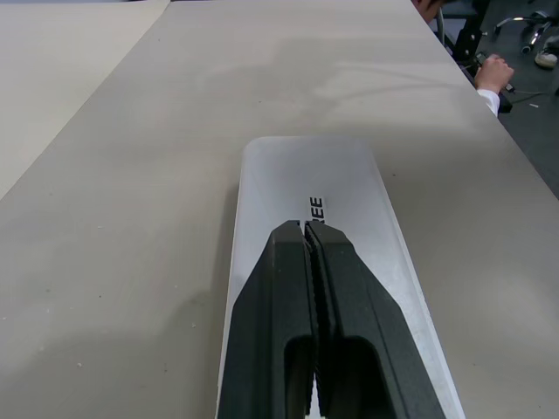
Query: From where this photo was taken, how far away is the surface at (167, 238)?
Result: 19.4 centimetres.
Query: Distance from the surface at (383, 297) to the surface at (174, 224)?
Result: 15.8 centimetres.
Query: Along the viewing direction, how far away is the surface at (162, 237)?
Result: 19.4 centimetres.
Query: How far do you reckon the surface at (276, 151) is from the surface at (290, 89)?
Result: 16.8 centimetres.
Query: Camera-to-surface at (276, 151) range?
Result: 18.9 centimetres.
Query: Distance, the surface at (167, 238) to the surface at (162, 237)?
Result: 0.3 centimetres.
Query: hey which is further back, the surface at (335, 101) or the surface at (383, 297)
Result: The surface at (335, 101).
